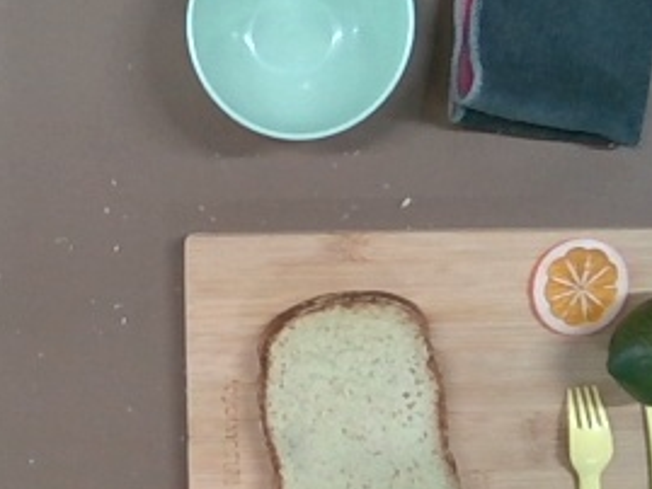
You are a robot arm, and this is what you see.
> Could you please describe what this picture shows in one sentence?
A slice of bread, an orange slice, a yellow fork and a partly visible dark green item rest on a wooden board, with a mint-green bowl and a folded dark cloth on the brown surface behind it.
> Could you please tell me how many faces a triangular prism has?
Five faces
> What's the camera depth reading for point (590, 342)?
Roughly 58.6 cm from the viewpoint.
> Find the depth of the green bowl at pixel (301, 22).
Maybe 54.3 cm.
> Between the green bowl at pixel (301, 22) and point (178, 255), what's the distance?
Roughly 15.3 cm in a straight line.
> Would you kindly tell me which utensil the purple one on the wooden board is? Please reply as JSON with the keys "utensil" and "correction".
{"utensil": "fork", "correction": "The fork on the board is yellow, not purple."}
